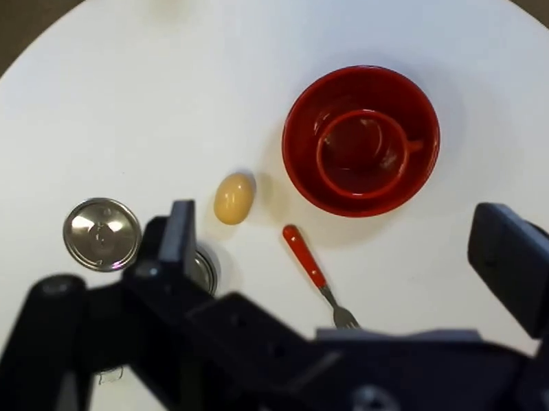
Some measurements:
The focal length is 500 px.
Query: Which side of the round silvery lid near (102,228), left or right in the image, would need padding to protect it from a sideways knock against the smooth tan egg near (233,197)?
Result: Right
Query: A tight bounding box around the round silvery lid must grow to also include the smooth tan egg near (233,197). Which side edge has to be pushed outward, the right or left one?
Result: Right
